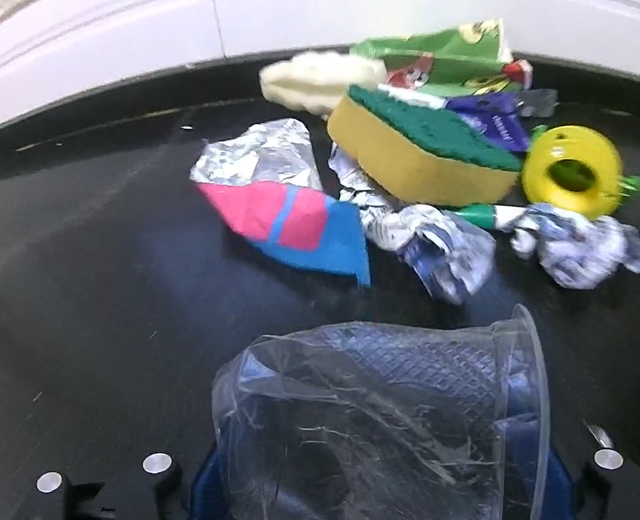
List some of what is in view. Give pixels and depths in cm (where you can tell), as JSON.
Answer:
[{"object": "yellow plastic ring", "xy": [572, 173]}, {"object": "crushed clear plastic cup", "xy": [383, 450]}, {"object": "pink-and-blue foil wrapper", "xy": [292, 222], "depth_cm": 19.3}, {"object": "glossy black table", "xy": [49, 326], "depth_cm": 20.8}]

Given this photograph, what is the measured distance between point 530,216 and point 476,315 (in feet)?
0.194

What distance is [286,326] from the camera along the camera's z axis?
0.621ft

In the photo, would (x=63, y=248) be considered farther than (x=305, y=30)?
No

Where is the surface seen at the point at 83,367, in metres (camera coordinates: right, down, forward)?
(-0.130, 0.055, 0.187)

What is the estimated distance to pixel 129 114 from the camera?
36.7 cm

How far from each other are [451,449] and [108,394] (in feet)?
0.552

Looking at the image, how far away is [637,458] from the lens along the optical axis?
118 millimetres

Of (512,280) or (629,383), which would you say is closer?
(629,383)

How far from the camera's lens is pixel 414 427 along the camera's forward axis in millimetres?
82

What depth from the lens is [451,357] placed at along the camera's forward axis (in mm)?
86

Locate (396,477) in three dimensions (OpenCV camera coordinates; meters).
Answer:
(0.016, 0.049, 0.081)

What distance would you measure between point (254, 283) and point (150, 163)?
168mm

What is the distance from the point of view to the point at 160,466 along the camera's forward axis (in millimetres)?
77

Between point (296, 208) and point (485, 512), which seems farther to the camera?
point (296, 208)

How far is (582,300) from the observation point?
0.175 metres

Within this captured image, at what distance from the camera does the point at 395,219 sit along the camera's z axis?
0.588 ft

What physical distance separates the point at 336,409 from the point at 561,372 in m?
0.124
